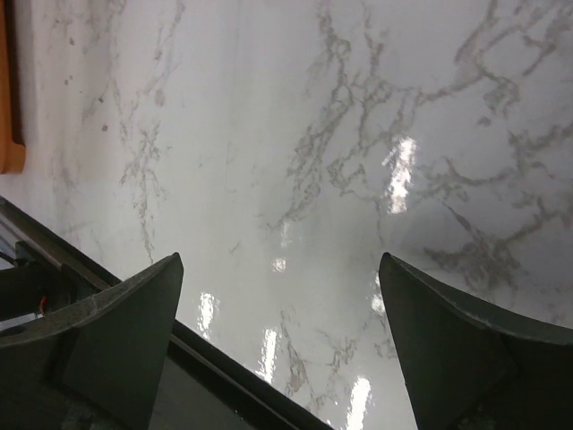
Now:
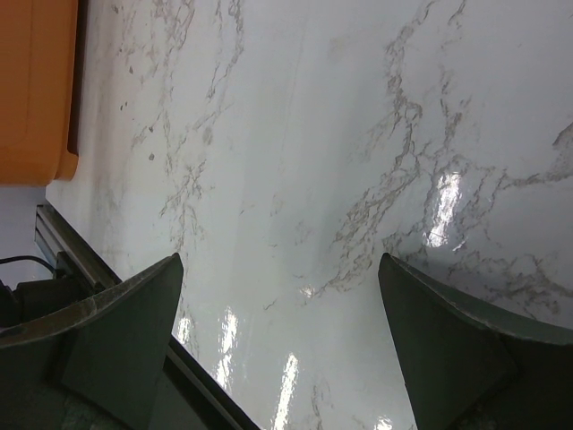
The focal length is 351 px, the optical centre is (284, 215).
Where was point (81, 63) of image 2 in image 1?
[13, 39]
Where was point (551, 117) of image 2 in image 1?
[451, 37]
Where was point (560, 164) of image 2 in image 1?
[460, 76]
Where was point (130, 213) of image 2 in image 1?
[89, 188]
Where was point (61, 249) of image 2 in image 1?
[18, 239]
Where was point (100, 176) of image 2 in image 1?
[52, 157]
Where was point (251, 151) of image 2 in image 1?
[202, 106]
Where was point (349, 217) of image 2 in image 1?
[297, 152]
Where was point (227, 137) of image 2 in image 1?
[179, 96]
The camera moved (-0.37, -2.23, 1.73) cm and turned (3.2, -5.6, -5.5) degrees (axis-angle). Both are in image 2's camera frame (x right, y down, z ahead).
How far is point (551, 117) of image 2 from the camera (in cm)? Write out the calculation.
In image 1: (451, 37)
Lens distortion: small
Without the rotation = (451, 37) rotated by (-3.2, 5.6, 5.5) degrees = (506, 71)
Shift in y = 71 - 117 = -46 px
Pixels from centre = 71 - 215 = -144 px
Depth = (focal length * move down - pixels from centre * move ahead) / shift = (351 * (-2.23) - (-144) * 1.73) / (-46) = (-782.73 - (-249.12)) / (-46) = -533.61 / (-46) = 11.6 cm
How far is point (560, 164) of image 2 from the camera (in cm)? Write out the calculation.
In image 1: (460, 76)
Lens distortion: small
Without the rotation = (460, 76) rotated by (-3.2, 5.6, 5.5) degrees = (514, 111)
Shift in y = 111 - 164 = -53 px
Pixels from centre = 111 - 215 = -104 px
Depth = (focal length * move down - pixels from centre * move ahead) / shift = (351 * (-2.23) - (-104) * 1.73) / (-53) = (-782.73 - (-179.92)) / (-53) = -602.81 / (-53) = 11.4 cm
